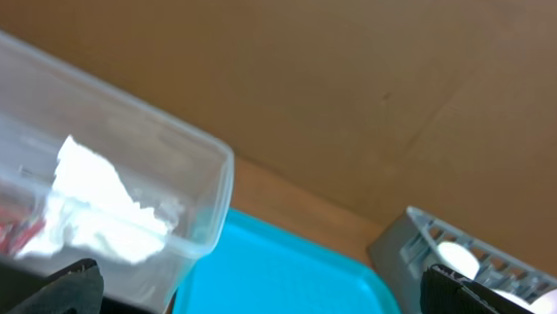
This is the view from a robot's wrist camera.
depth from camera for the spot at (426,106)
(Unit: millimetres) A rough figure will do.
615mm
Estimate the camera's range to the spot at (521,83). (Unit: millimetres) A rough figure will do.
601mm
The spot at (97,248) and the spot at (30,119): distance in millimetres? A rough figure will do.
187mm
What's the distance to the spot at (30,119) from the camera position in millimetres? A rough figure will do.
361mm
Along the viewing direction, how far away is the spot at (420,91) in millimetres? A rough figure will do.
602mm
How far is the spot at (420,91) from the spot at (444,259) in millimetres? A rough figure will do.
292mm
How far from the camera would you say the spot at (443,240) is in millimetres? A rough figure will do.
612mm
